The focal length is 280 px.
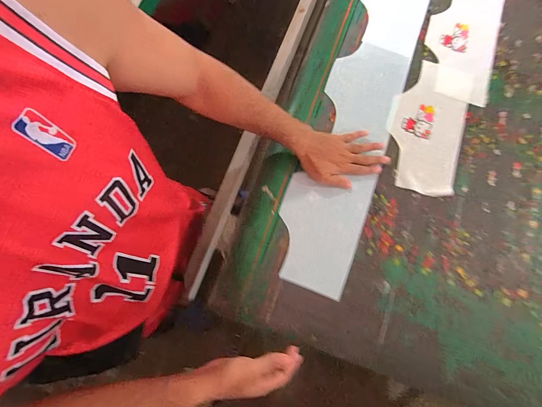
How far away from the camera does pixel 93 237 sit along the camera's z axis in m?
0.277

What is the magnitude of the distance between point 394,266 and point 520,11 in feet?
2.386

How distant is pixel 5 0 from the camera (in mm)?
166

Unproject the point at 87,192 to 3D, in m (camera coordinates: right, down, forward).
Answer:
(-0.161, -0.010, 0.247)

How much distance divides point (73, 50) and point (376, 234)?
54.6 centimetres

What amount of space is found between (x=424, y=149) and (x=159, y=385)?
0.665 m

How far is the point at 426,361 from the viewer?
0.521 m

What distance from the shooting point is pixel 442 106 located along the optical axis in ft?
2.099

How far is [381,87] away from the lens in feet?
2.100

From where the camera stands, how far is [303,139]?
0.532m

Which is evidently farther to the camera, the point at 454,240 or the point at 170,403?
the point at 454,240

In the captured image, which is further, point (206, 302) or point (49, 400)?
point (206, 302)

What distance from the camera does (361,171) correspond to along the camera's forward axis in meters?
0.592

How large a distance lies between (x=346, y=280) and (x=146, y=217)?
0.386 meters

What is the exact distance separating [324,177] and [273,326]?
30.6 cm

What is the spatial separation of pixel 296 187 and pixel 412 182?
24.7 centimetres

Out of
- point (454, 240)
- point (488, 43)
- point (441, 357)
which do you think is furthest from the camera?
point (488, 43)

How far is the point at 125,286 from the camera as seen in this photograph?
1.147 feet

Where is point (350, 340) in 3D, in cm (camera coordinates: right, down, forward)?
(14.8, 25.4, 52.1)

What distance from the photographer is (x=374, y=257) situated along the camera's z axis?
22.28 inches

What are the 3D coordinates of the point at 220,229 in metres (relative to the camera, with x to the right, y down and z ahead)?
(-0.102, 0.052, 0.570)

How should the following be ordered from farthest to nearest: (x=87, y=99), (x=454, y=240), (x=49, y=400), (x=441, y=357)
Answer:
1. (x=454, y=240)
2. (x=441, y=357)
3. (x=49, y=400)
4. (x=87, y=99)

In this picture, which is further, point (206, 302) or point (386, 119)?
point (386, 119)
